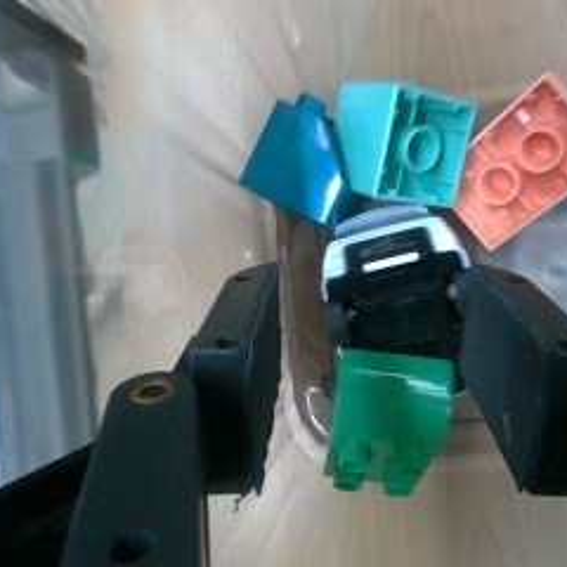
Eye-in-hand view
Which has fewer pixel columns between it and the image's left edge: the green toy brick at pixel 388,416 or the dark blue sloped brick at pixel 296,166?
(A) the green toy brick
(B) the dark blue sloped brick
(B) the dark blue sloped brick
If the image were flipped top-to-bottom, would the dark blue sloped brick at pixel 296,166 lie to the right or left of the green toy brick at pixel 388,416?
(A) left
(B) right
(A) left
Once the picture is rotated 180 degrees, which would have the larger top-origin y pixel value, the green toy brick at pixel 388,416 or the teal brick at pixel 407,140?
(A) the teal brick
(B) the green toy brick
(A) the teal brick
